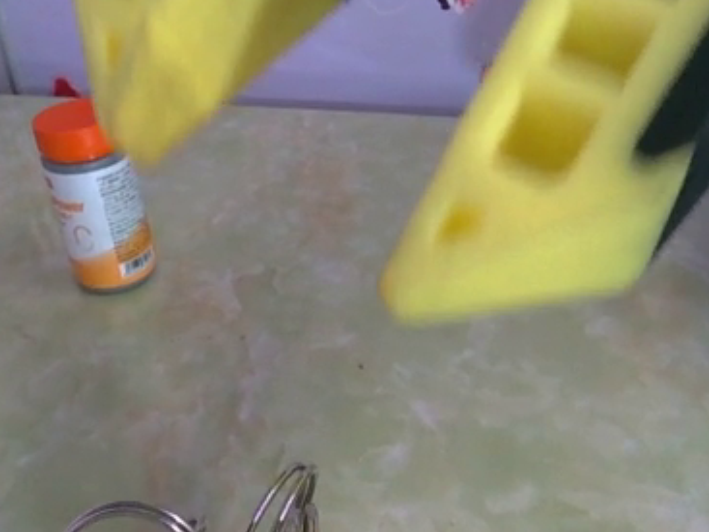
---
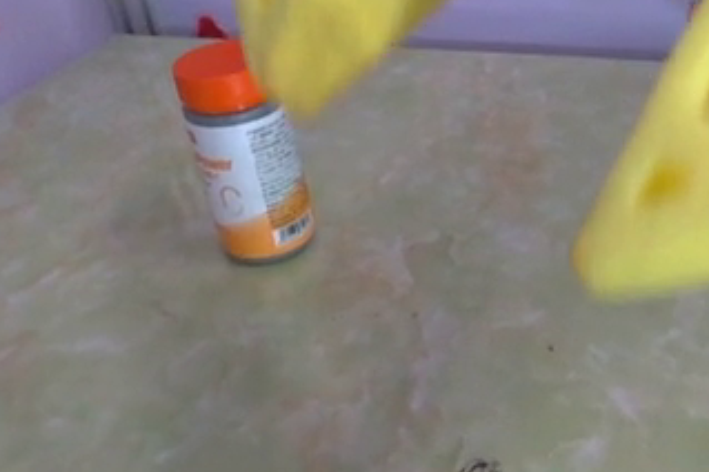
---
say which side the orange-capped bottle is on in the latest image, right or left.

Left

